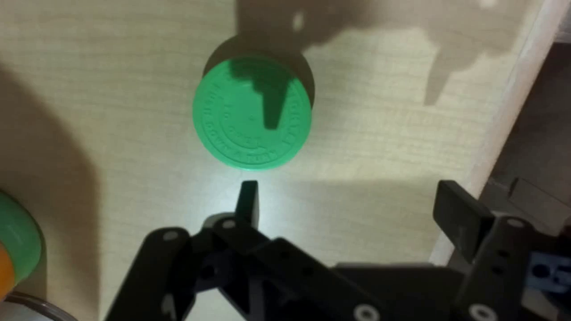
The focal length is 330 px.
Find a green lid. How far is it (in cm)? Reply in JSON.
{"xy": [252, 113], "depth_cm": 19.4}
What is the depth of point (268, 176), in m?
0.229
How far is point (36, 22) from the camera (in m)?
0.188
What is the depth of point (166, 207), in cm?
23.6
